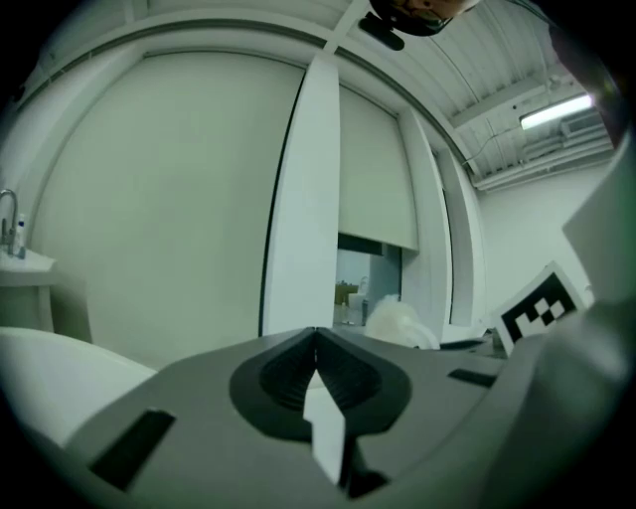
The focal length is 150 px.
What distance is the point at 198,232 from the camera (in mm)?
464

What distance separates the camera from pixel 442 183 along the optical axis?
4.686 feet

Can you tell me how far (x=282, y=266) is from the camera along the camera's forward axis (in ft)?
1.395

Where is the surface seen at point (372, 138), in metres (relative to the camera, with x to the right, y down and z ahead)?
(0.407, -0.890, 0.949)

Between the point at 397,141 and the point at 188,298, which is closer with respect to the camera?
the point at 188,298

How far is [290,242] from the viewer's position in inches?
17.51

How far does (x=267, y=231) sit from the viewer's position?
22.79 inches

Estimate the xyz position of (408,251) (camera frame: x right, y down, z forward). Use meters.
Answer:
(0.698, -0.026, 1.066)

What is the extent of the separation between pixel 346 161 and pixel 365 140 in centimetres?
34.6

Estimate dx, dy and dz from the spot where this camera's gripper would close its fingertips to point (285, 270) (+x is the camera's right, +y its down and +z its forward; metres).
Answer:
(-0.105, -0.005, 0.317)

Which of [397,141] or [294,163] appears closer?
[294,163]

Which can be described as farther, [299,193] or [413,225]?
[413,225]

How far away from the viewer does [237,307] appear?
492 mm

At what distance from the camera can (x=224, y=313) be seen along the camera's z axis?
18.48 inches

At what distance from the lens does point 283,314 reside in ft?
1.335

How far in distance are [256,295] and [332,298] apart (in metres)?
0.284

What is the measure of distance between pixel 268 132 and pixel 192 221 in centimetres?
56.4

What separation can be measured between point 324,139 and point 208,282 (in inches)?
29.31

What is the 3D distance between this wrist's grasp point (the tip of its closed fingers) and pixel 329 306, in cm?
37.7

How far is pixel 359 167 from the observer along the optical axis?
0.835 meters

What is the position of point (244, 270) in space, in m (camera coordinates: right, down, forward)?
(-0.277, 0.062, 0.526)

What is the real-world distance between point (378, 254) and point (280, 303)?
1.064 m

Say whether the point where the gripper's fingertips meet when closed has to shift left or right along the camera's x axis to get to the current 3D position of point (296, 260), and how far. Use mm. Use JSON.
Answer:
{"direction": "left", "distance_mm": 75}

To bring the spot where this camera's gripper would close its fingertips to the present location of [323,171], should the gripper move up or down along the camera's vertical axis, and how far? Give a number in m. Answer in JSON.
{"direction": "up", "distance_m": 0.371}

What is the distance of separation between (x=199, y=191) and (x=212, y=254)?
0.848 feet
